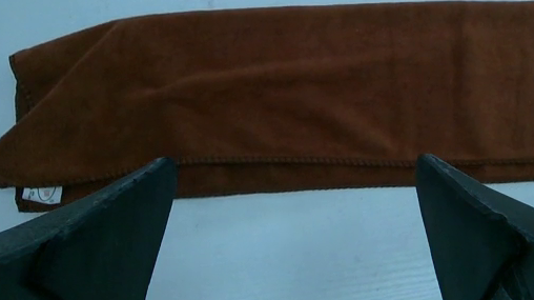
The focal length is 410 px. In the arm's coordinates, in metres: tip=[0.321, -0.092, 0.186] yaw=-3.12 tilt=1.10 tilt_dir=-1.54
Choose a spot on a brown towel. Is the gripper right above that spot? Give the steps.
Brown towel: at (333, 91)
Going straight down, the gripper lands at: (307, 182)
Offset right in the image ≈ 0.020 m
Offset up in the image ≈ 0.071 m
Image right, in the arm's axes = (cos(yaw), sin(yaw)) = (cos(-3.12), sin(-3.12)) = (-1.000, -0.022)
Image up, in the arm's axes = (-sin(yaw), cos(yaw)) = (0.022, -1.000)
Move = offset right * image right + offset up * image up = 0.020 * (-1.000, -0.022) + 0.071 * (0.022, -1.000) = (-0.018, -0.071) m
Goal = tip + move = (0.321, -0.092) + (-0.018, -0.071) = (0.303, -0.163) m
Distance to move = sqrt((-0.018)^2 + (-0.071)^2) = 0.073 m
Lined up (within 0.02 m)? 0.073 >= 0.02, so no
